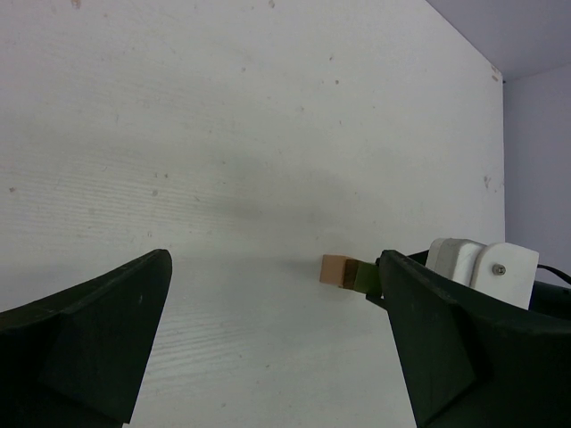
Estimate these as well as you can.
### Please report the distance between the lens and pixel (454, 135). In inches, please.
Depth: 23.3 inches.

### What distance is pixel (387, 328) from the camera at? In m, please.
Estimated at 0.452 metres.

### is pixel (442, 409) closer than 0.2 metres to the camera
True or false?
True.

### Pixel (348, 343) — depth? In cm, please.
Roughly 39.9 centimetres.

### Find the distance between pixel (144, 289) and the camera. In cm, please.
The depth is 12.4 centimetres.

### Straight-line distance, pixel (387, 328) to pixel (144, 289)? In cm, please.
About 39.2 centimetres.

